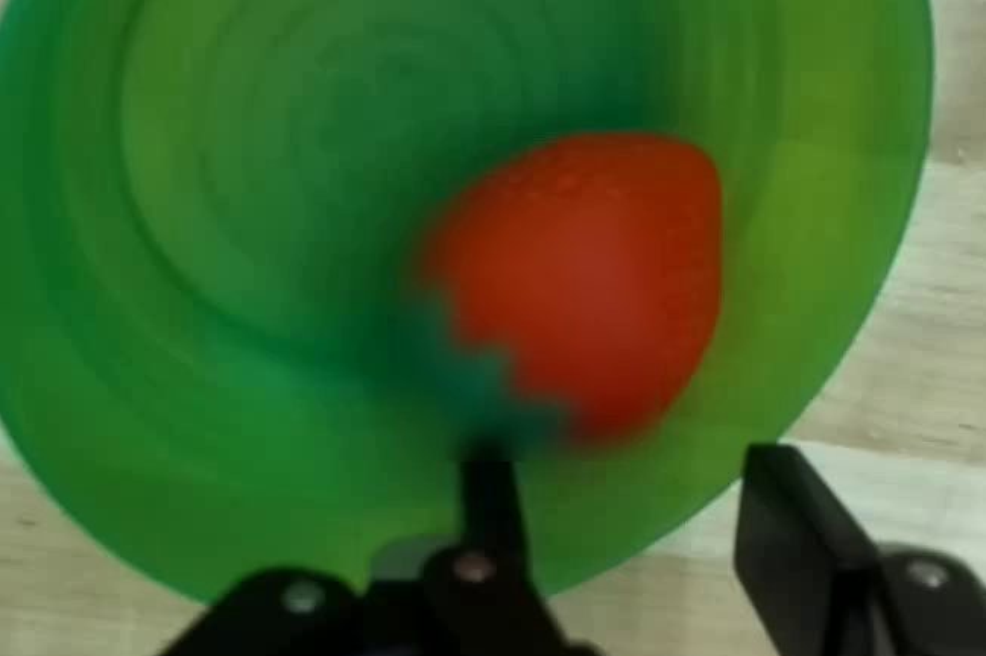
### Give your best guess for how wide the strawberry is. Answer in mm. Just the number.
42

### Which is more close to camera, the green bowl or the strawberry?
strawberry

### Could you tell me how far apart the strawberry at (x=596, y=278) and the green bowl at (x=316, y=125) really are, in mm? Just the number.
56

